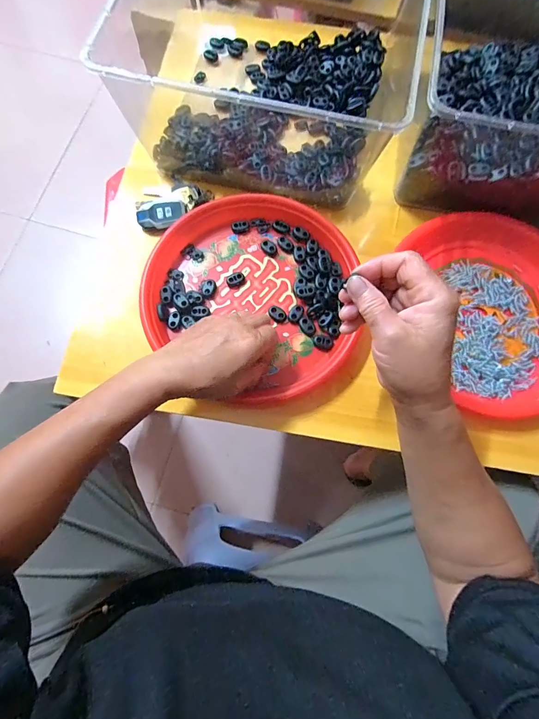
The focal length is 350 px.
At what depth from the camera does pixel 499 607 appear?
289 millimetres

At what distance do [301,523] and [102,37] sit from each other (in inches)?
55.27

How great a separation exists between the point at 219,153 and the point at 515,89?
331 millimetres

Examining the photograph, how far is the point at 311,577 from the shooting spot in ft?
1.36

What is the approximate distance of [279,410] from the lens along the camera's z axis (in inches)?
14.86

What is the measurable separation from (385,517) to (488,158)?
0.41m

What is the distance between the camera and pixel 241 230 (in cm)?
42.1

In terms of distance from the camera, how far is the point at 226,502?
2.637 ft

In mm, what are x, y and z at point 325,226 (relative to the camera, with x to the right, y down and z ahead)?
(64, -155, 404)

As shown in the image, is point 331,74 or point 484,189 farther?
point 331,74

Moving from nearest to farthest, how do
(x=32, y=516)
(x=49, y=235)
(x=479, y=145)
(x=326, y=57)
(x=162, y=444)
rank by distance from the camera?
(x=32, y=516)
(x=479, y=145)
(x=326, y=57)
(x=162, y=444)
(x=49, y=235)

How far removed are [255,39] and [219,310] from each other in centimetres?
42.0

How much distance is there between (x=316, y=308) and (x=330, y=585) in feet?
1.01

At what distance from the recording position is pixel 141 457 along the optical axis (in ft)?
2.73

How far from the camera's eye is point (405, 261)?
259 mm

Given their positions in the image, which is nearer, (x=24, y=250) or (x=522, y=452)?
(x=522, y=452)

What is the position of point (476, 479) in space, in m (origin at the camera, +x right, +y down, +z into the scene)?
(0.167, 0.097, 0.299)

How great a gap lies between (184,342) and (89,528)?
0.863ft

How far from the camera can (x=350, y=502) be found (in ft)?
2.65

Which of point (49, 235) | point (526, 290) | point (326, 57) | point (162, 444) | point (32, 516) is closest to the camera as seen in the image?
point (32, 516)

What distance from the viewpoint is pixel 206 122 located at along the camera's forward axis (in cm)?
45.3

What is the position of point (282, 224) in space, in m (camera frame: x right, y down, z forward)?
(0.015, -0.164, 0.420)

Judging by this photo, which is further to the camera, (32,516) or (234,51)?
(234,51)
